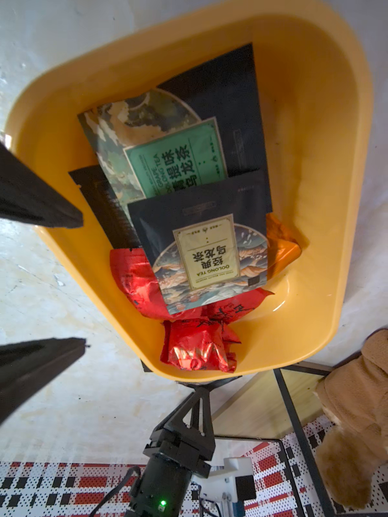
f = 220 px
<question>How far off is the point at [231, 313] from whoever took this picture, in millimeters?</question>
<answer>210 mm</answer>
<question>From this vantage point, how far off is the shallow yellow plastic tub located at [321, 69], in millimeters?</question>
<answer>112 mm</answer>
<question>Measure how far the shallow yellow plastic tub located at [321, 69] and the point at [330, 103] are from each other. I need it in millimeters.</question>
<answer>15 mm</answer>
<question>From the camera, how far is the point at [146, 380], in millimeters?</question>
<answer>326 mm</answer>
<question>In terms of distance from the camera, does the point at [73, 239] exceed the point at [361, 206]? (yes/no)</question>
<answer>No</answer>
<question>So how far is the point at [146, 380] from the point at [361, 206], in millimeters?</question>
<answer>342 mm</answer>
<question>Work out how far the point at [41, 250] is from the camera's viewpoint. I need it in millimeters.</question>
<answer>201 mm</answer>
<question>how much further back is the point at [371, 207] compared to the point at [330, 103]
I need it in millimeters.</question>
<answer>77 mm</answer>
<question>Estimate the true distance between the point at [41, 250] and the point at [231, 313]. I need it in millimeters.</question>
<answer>176 mm</answer>
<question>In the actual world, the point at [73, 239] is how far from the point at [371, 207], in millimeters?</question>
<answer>226 mm</answer>
